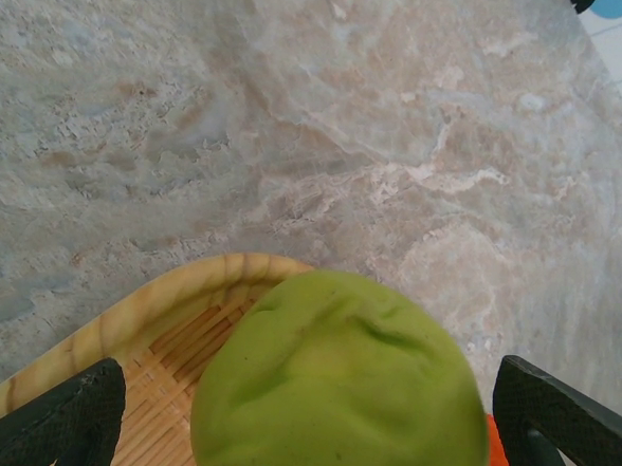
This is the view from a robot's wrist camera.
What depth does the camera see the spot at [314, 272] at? Approx. 0.106 m.
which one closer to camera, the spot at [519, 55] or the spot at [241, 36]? The spot at [241, 36].
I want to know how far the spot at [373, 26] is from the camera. Approx. 0.204 m.
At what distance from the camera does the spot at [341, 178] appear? Approx. 0.184 m.
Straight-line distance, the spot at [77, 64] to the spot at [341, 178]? Approx. 0.107 m.
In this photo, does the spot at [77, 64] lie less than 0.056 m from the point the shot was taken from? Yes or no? No.
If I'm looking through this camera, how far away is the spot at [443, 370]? Approx. 0.095 m.
